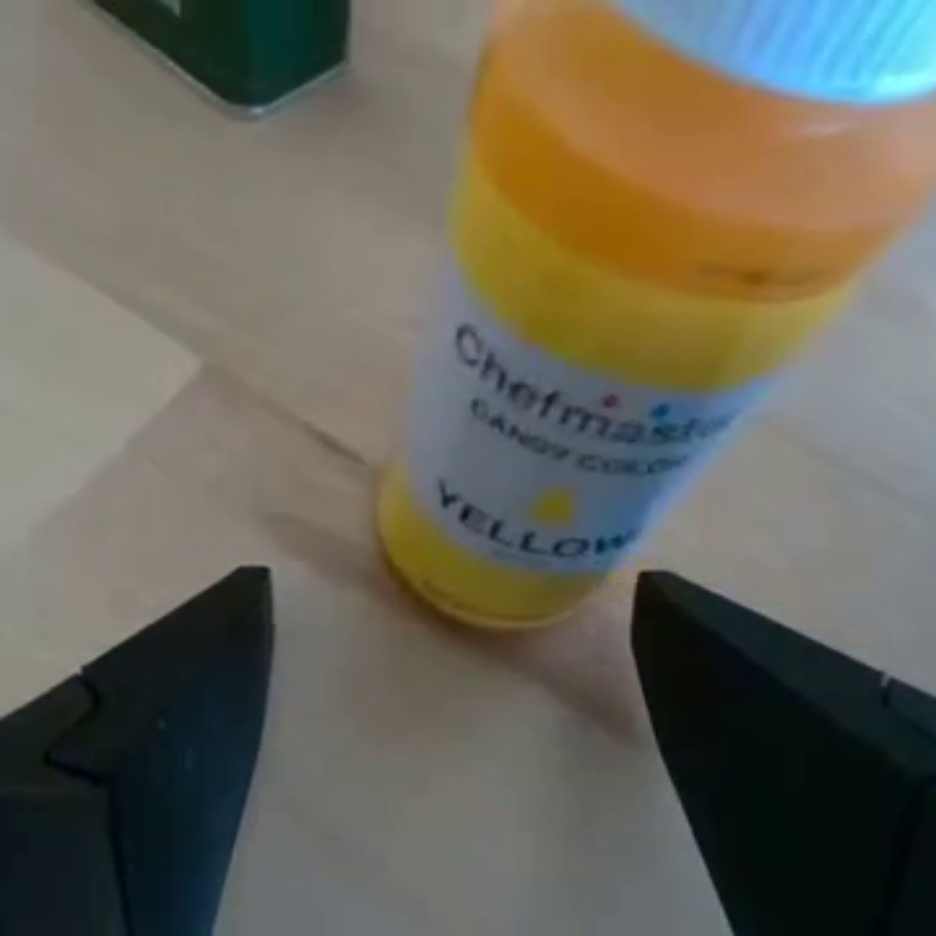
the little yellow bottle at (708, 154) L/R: right
